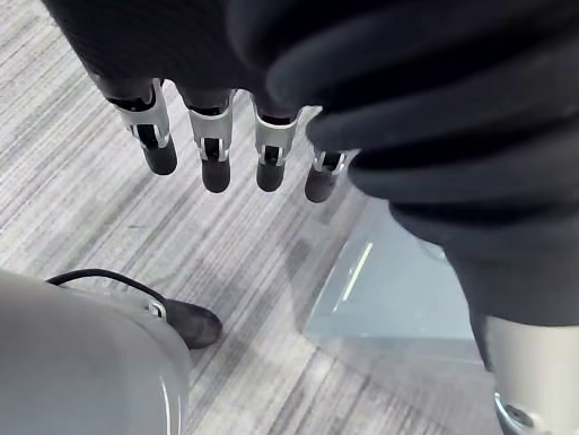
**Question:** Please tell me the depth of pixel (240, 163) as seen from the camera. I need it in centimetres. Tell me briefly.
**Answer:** About 62.6 centimetres.

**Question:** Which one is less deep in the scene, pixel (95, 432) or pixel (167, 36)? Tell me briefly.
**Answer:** Pixel (167, 36), by the look of it.

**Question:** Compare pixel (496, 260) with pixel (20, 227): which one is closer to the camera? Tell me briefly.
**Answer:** Closer: pixel (496, 260)

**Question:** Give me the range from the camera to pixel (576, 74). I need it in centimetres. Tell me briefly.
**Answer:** Roughly 6.2 centimetres.

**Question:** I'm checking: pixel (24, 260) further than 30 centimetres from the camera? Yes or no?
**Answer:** Yes.

